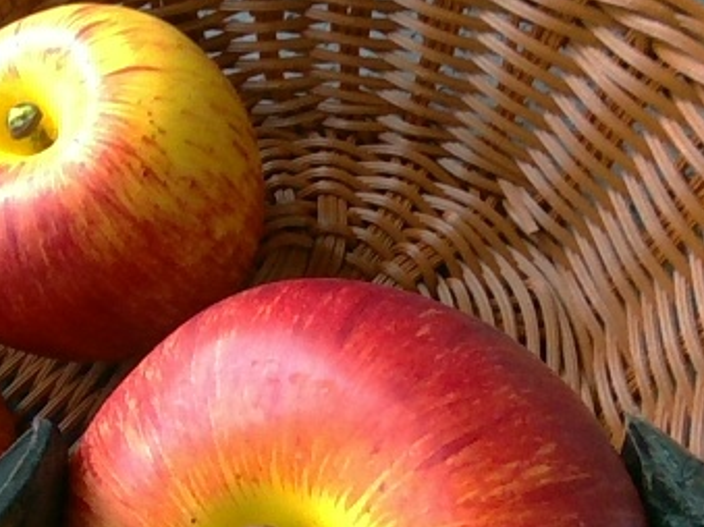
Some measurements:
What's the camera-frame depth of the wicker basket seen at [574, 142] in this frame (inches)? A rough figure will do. 8 inches.
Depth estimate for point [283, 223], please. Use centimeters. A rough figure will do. 21 centimeters.
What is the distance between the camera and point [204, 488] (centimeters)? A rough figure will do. 8 centimeters.
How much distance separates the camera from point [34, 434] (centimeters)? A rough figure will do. 9 centimeters.
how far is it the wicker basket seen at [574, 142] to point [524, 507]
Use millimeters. 135 millimeters.
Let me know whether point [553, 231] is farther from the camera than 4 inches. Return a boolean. True
